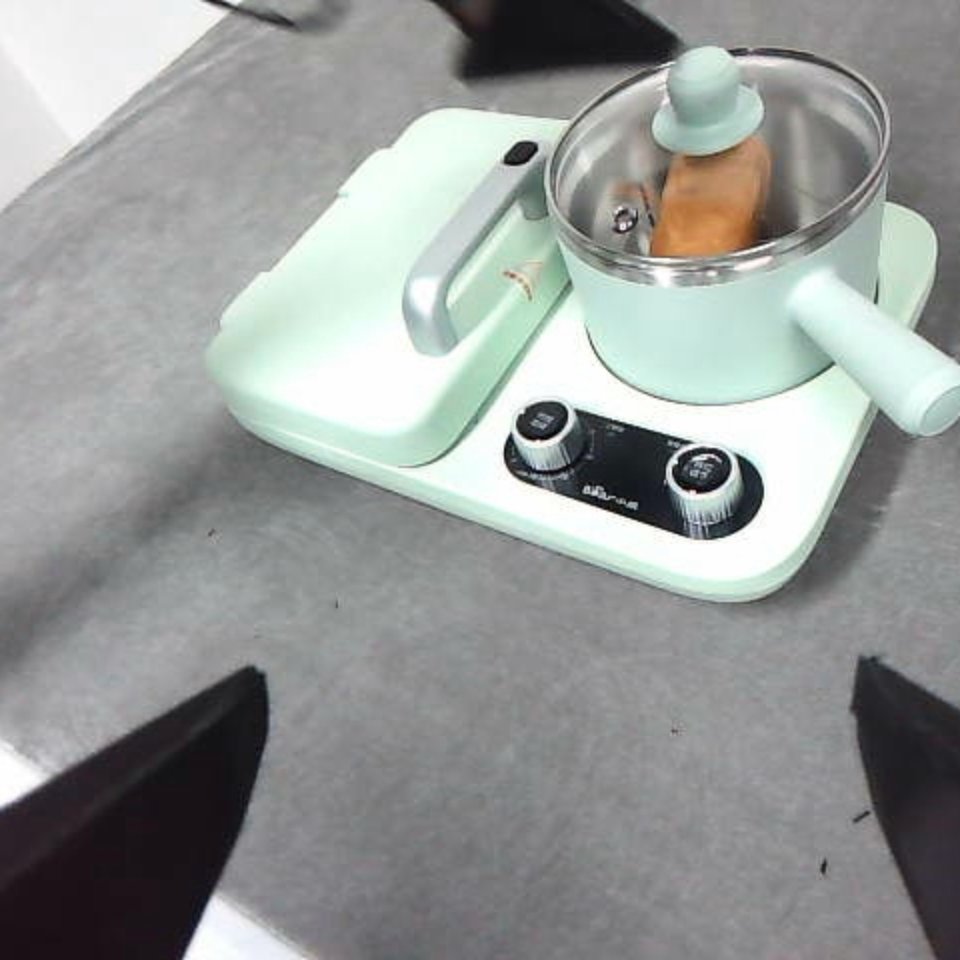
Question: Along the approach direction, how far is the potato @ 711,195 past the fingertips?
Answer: 0.322m

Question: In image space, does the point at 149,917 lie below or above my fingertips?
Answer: Below

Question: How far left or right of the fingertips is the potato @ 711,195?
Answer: Right: 0.069m

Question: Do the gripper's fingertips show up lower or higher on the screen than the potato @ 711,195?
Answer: Lower

